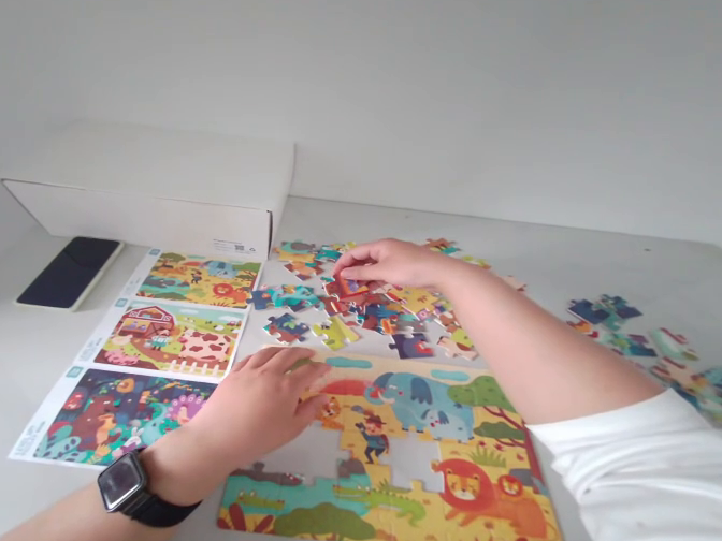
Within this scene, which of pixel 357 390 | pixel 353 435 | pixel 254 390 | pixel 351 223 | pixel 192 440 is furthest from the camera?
pixel 351 223

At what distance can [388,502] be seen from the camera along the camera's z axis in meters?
0.308

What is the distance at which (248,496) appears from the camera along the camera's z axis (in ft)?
0.914

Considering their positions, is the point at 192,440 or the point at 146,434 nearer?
the point at 192,440

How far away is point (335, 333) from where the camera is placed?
1.443 feet

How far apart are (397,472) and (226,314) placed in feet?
1.002

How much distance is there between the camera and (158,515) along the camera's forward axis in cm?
19.3

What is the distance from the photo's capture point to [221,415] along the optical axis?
0.254 meters

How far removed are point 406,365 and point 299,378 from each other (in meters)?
0.168

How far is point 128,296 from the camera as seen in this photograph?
0.405m

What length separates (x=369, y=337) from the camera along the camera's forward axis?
0.449 meters

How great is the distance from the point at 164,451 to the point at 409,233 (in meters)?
0.560

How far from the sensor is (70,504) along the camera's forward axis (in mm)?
192

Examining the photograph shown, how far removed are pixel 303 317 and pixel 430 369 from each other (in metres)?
0.181

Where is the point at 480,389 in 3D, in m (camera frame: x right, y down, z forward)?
(0.142, 0.192, 0.432)

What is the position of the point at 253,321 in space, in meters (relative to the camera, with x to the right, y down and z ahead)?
(-0.141, 0.089, 0.425)

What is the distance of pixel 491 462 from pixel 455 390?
0.316ft

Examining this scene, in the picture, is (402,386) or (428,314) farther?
(428,314)

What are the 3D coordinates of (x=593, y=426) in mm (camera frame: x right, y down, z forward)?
(189, 172, 308)

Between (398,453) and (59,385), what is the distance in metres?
0.382

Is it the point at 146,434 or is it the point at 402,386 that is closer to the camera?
the point at 146,434

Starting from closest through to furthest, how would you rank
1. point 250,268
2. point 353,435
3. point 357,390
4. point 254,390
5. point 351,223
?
point 254,390, point 353,435, point 357,390, point 250,268, point 351,223

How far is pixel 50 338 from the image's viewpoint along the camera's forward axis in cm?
33.9
